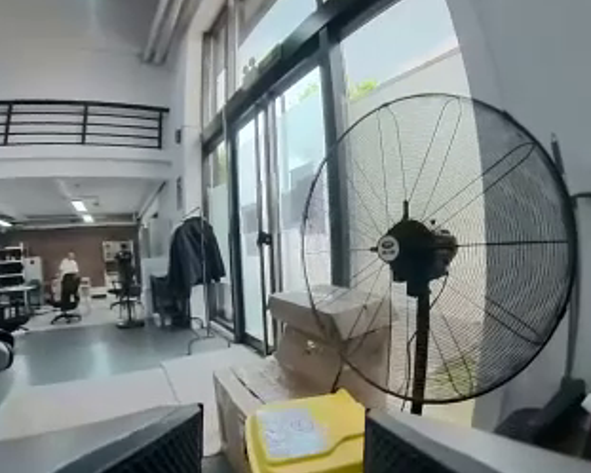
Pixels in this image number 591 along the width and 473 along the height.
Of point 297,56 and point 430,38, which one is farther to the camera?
point 297,56

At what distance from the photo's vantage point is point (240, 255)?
2954 millimetres

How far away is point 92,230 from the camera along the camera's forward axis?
5281 mm

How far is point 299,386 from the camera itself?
3.546ft

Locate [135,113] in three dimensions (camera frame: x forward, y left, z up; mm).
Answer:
(4112, 2522, 2037)

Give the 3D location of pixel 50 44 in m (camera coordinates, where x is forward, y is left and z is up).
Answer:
(3.250, 3.787, 3.175)

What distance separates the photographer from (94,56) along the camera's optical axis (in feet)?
12.086

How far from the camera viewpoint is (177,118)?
12.836ft

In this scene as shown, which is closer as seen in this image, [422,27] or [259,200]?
[422,27]

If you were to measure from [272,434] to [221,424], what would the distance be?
69.5 cm

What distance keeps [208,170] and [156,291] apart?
6.235ft

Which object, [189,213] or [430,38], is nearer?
[430,38]

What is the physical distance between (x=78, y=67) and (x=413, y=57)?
16.044 feet

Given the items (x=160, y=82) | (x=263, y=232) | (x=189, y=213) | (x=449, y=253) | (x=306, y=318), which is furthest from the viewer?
(x=160, y=82)

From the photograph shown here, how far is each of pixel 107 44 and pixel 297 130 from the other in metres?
4.115

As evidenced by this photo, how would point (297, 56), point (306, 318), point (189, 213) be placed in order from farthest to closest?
point (189, 213) > point (297, 56) > point (306, 318)

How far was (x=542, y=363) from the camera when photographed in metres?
0.618

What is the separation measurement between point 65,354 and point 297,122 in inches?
129.85

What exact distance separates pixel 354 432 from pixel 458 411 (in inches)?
32.69

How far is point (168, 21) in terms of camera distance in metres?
3.584

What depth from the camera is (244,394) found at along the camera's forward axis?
40.33 inches

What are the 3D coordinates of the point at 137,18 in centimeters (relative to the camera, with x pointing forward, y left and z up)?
(383.2, 253.4, 370.9)

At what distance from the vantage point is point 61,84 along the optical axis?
11.254 feet
